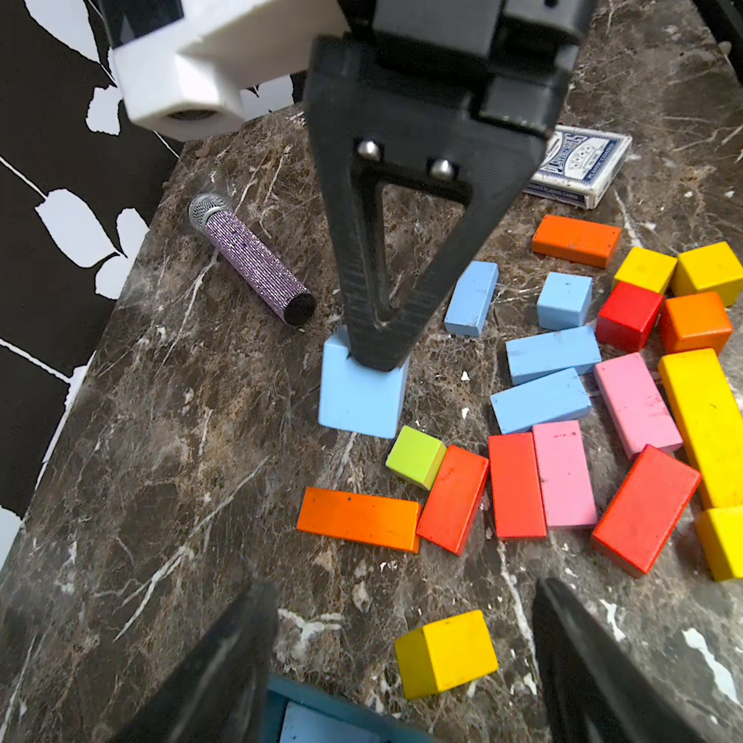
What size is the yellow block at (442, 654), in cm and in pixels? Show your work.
True size ≈ 5.6 cm
Opposite edges: (399, 668), (491, 640)
Size in pixels = √((491 − 399)² + (668 − 640)²) = 96 px
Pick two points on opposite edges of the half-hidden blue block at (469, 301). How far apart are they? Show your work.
True size ≈ 6.4 cm
Opposite edges: (460, 334), (482, 262)
Size in pixels = √((482 − 460)² + (334 − 262)²) = 75 px
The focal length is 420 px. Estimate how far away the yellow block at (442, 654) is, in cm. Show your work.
Depth = focal length × true size ÷ size in pixels = 420 × 5.6 ÷ 96 = 24.5 cm
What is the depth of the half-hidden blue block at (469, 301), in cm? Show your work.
Depth = focal length × true size ÷ size in pixels = 420 × 6.4 ÷ 75 = 35.8 cm
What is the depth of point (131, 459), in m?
0.405
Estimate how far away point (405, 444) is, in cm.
28.4
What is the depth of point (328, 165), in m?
0.117
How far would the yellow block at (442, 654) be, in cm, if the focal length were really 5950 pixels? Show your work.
Depth = focal length × true size ÷ size in pixels = 5950 × 5.6 ÷ 96 = 347.1 cm
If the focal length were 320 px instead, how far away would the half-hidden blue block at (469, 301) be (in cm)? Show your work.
Depth = focal length × true size ÷ size in pixels = 320 × 6.4 ÷ 75 = 27.3 cm
